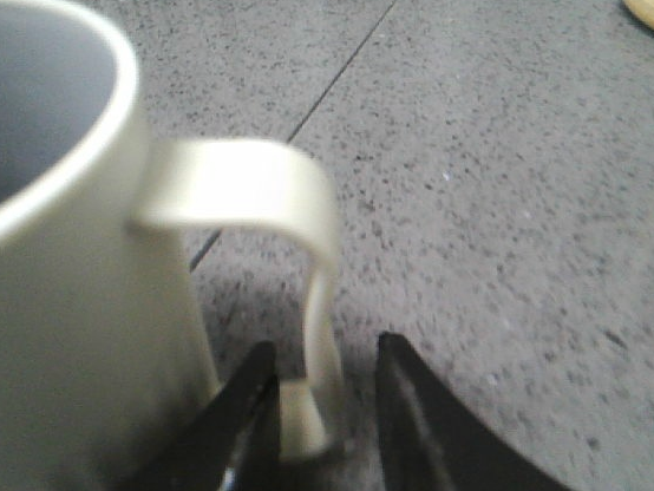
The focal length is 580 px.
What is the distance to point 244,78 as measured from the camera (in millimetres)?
261

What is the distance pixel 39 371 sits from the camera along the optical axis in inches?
2.69

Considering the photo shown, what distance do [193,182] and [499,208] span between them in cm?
14.1

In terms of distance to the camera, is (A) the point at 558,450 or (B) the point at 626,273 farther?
(B) the point at 626,273

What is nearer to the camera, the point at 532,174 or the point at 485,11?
the point at 532,174

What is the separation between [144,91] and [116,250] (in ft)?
0.672

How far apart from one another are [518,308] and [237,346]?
79 millimetres

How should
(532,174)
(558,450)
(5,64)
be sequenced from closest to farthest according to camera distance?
(5,64)
(558,450)
(532,174)

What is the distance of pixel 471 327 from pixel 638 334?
43 mm

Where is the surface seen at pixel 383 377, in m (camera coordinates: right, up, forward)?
(0.010, -0.023, 0.103)

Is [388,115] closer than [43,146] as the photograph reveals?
No

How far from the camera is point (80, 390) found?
75 mm

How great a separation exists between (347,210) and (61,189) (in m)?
0.141

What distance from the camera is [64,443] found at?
0.256ft

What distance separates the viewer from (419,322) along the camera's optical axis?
0.163 metres

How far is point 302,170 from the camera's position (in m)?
0.080

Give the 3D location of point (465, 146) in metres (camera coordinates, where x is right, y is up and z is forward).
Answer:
(0.052, 0.037, 0.219)

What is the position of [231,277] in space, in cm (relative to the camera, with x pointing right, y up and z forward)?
(-2.9, -1.0, 17.6)

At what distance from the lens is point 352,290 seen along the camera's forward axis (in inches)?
6.74

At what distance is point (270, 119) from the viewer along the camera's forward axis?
23.6 cm

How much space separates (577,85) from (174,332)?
0.715 feet

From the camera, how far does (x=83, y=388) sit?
2.98 inches

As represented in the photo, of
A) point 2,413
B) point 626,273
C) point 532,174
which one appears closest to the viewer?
point 2,413
